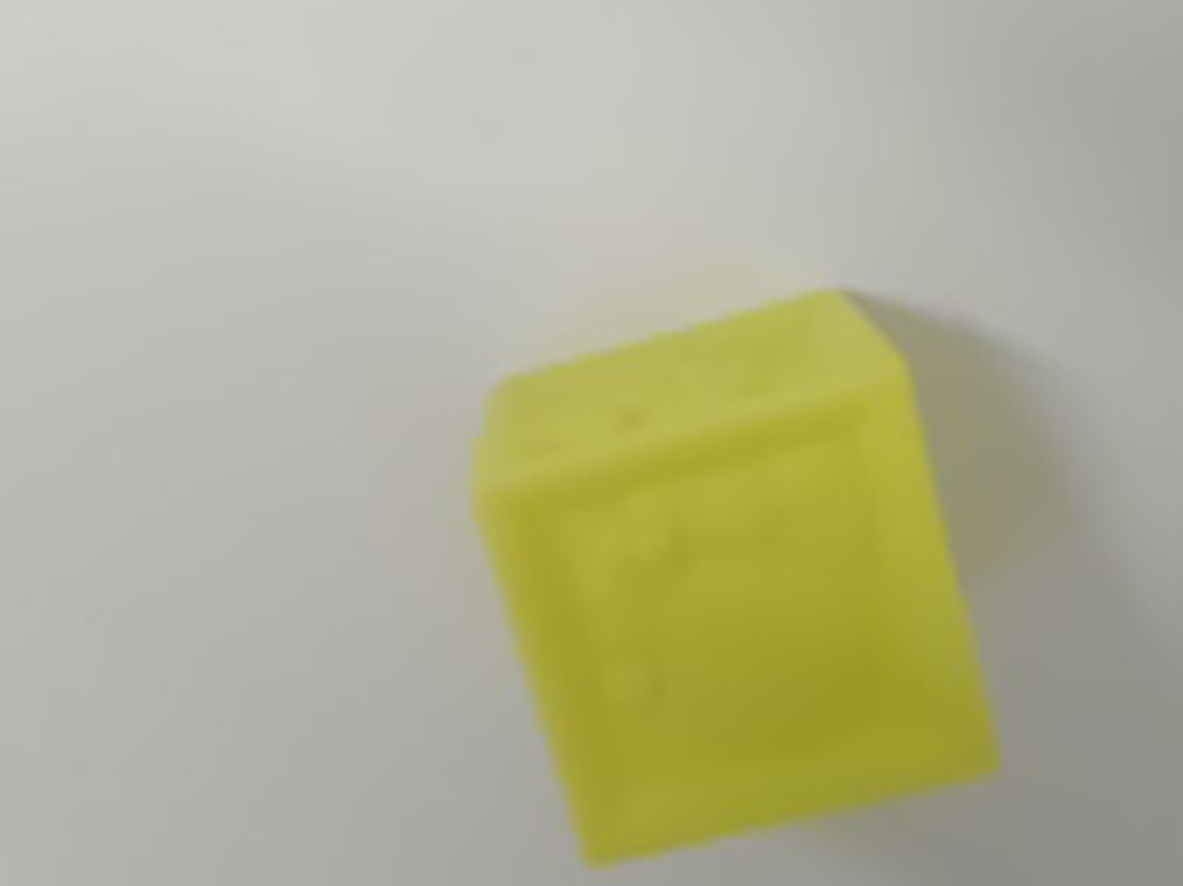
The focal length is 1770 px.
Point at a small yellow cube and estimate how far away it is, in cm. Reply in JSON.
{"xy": [708, 502], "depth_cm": 21.3}
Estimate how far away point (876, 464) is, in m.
0.21
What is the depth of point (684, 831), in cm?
22.3
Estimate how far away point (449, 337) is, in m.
0.26
